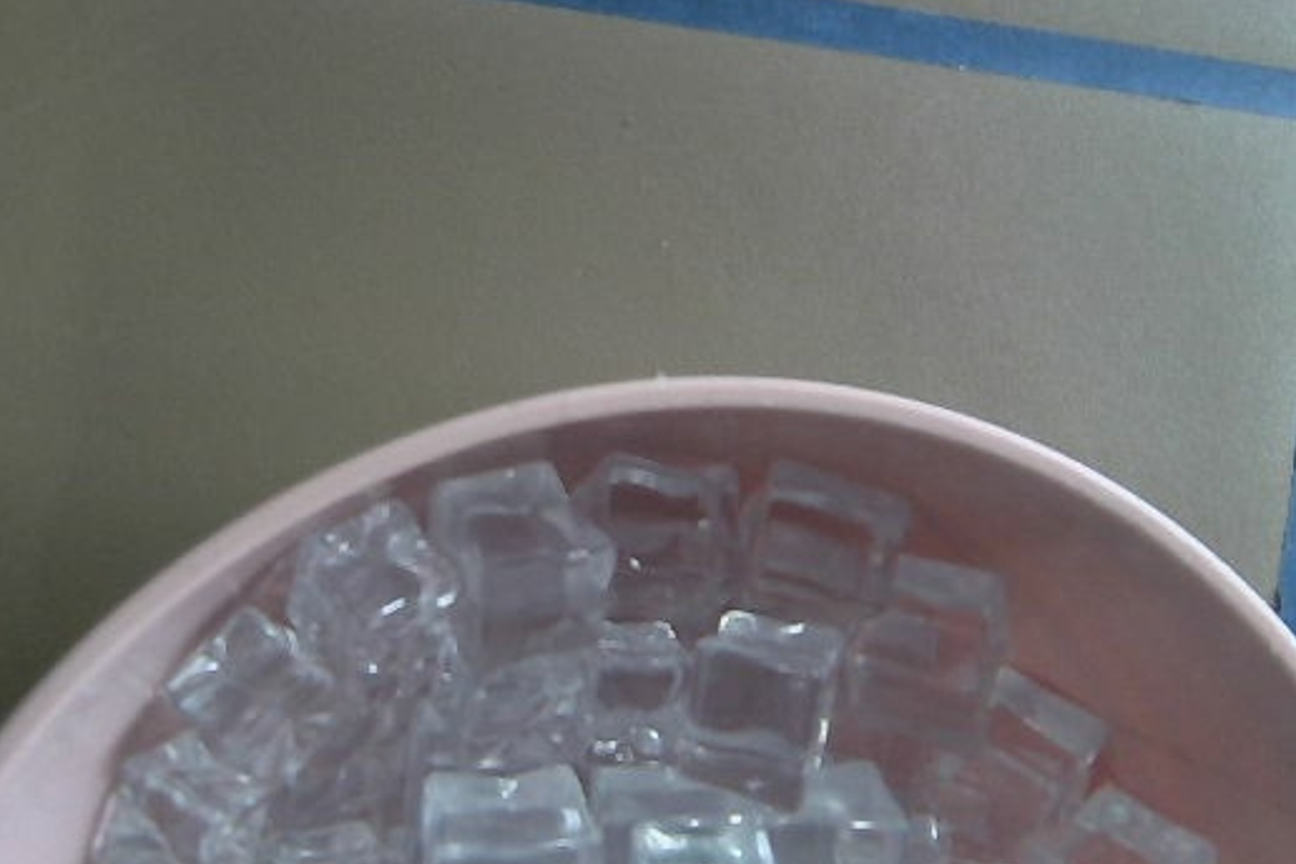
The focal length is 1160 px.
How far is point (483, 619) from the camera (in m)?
0.178
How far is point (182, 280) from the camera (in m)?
0.223
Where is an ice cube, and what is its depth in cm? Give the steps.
Location: (759, 702)
Edges: (743, 793), (772, 622)
Size in pixels = sqrt((772 - 743)^2 + (793 - 622)^2) = 173 px
Real size: about 2.7 cm
Distance from the camera = focal length * real size / size in pixels = 1160 * 2.7 / 173 = 18.1 cm
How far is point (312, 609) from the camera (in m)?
0.173
